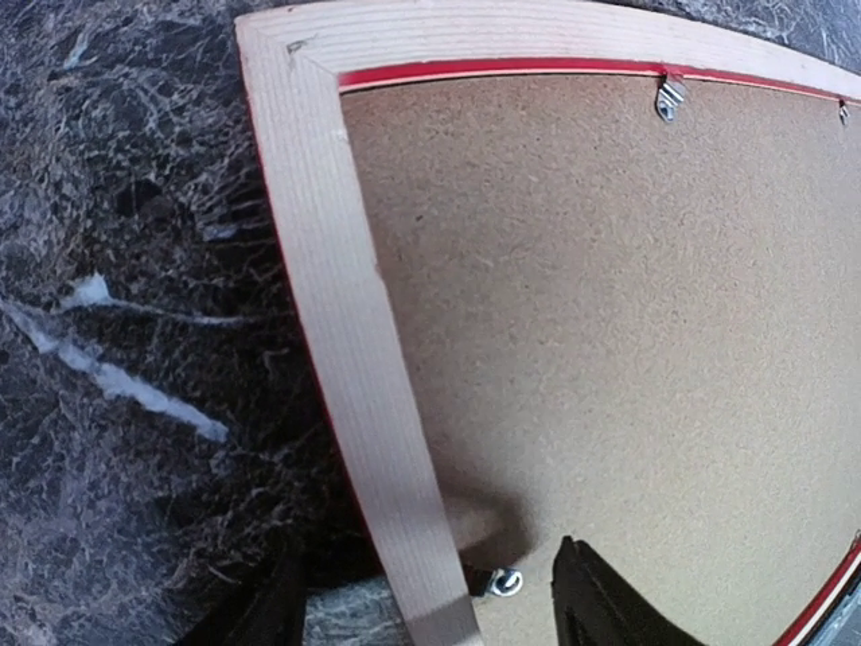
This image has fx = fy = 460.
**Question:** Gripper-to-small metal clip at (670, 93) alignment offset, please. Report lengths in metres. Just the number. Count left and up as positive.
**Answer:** [-0.069, +0.104]

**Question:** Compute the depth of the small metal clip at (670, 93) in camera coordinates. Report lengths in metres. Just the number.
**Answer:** 0.107

